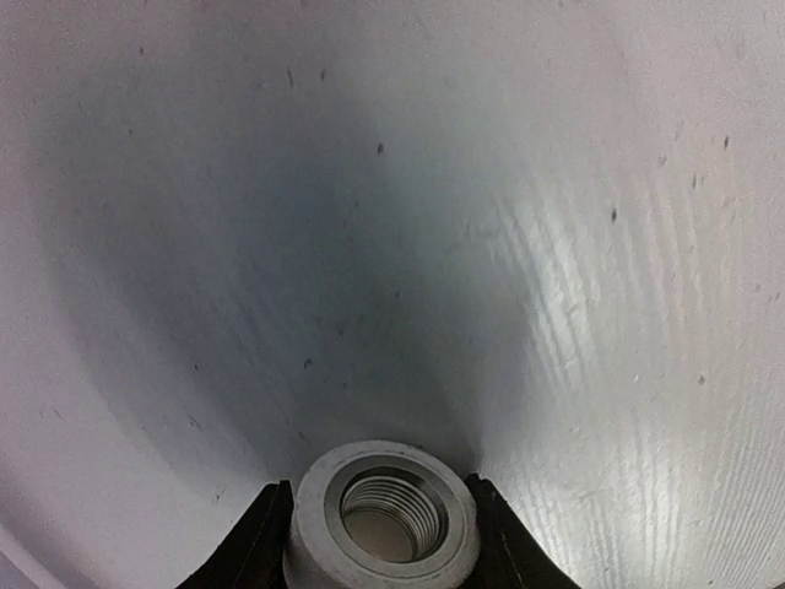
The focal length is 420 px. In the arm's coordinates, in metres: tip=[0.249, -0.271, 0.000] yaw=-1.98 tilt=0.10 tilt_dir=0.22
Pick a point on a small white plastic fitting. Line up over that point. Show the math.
Small white plastic fitting: pixel (385, 518)
Spot straight below the gripper: (383, 498)
Error right in the picture ≈ 0.001 m
Error up in the picture ≈ 0.003 m
Picture right, in the arm's axes = (cos(yaw), sin(yaw)) = (cos(-1.98), sin(-1.98)) = (-0.398, -0.917)
Picture up, in the arm's axes = (-sin(yaw), cos(yaw)) = (0.917, -0.398)
Move = error right × picture right + error up × picture up = 0.001 × (-0.398, -0.917) + 0.003 × (0.917, -0.398) = (0.002, -0.002) m
Goal = tip + move = (0.249, -0.271) + (0.002, -0.002) = (0.251, -0.273) m
Length of the move = √(0.002² + (-0.002)²) = 0.003 m
Lined up already (within 0.02 m)? 0.003 < 0.02, so yes
